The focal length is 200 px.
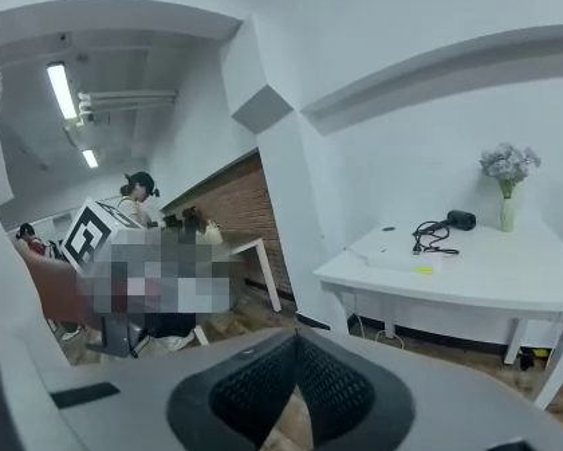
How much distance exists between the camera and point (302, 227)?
133.5cm

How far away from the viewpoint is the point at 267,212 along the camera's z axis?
6.467ft

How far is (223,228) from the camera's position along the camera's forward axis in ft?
9.422

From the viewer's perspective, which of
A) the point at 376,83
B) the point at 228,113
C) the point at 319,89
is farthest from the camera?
the point at 228,113

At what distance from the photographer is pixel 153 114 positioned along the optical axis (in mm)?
3557

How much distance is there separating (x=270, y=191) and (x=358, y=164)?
670 mm

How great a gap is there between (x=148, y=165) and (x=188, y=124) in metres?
3.630

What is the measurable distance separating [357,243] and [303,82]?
0.967m

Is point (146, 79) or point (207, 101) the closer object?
point (207, 101)

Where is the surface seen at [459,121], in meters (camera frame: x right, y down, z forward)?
(0.784, -0.477, 0.652)

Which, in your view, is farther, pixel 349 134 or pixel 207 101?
pixel 207 101

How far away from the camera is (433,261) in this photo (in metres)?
0.498

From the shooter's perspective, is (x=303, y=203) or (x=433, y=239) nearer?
(x=433, y=239)

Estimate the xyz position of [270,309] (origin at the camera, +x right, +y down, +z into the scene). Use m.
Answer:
(-0.127, 0.862, 2.000)

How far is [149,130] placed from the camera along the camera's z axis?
13.562 ft

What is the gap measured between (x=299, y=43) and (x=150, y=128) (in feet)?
14.786

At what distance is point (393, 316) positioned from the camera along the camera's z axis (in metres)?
1.147

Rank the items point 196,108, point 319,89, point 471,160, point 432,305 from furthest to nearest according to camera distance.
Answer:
point 196,108
point 319,89
point 471,160
point 432,305

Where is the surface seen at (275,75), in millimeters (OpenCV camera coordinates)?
(-51, -866, 1026)

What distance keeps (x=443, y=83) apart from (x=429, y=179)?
0.467 m

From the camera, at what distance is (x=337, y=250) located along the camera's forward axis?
4.227ft

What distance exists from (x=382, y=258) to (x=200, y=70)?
282.3 centimetres

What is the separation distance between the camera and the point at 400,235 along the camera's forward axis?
2.766ft
